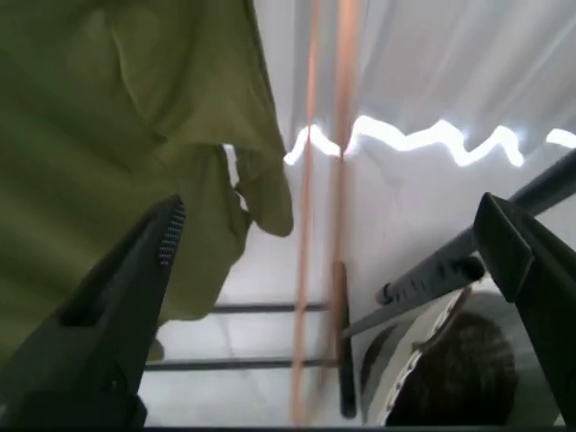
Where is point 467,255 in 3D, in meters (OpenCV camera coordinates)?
(0.164, 0.036, 0.349)

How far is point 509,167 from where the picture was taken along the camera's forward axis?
1.240 meters

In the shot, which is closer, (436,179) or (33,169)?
(33,169)

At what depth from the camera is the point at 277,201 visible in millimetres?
572

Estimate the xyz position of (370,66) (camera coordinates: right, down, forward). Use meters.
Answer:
(0.206, -0.373, 0.962)

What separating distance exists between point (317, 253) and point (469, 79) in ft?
2.029

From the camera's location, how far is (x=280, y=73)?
0.956 meters

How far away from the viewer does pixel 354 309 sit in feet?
3.428

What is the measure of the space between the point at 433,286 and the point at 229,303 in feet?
2.357

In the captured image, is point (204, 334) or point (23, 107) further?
point (204, 334)

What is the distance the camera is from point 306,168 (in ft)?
3.931

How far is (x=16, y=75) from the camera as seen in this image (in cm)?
19.2

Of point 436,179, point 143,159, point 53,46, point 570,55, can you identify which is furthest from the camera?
point 436,179

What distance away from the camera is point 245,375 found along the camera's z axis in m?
0.992

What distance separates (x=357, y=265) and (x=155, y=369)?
0.591m

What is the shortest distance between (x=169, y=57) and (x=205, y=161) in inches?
5.23

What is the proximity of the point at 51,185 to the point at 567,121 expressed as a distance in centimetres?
136.9

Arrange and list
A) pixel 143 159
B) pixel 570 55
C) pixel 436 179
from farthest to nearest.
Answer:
pixel 436 179 → pixel 570 55 → pixel 143 159

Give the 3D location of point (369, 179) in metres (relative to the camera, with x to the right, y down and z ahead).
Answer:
(0.251, -0.113, 1.194)

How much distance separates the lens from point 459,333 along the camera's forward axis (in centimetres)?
99.0

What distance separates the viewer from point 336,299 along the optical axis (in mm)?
1047

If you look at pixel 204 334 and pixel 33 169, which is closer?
pixel 33 169

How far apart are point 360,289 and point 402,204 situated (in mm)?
298
